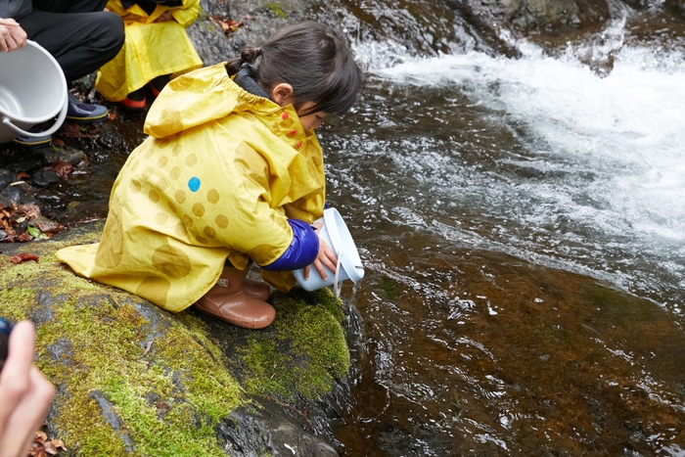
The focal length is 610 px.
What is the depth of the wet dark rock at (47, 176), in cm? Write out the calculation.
Edges: (31, 178), (59, 178)
Real size ≈ 23.0 cm
Apparent size = 59 − 31 = 28 px
Depth = focal length × real size ÷ apparent size = 610 × 23.0 ÷ 28 = 501.1 cm
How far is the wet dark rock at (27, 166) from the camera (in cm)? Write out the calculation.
Edges: (5, 168), (43, 163)
Real size ≈ 31.6 cm
Apparent size = √((43 − 5)² + (168 − 163)²) = 38 px
Depth = focal length × real size ÷ apparent size = 610 × 31.6 ÷ 38 = 507.3 cm
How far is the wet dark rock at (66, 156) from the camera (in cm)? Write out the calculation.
Edges: (42, 154), (85, 156)
Real size ≈ 37.1 cm
Apparent size = √((85 − 42)² + (156 − 154)²) = 43 px
Depth = focal length × real size ÷ apparent size = 610 × 37.1 ÷ 43 = 526.3 cm
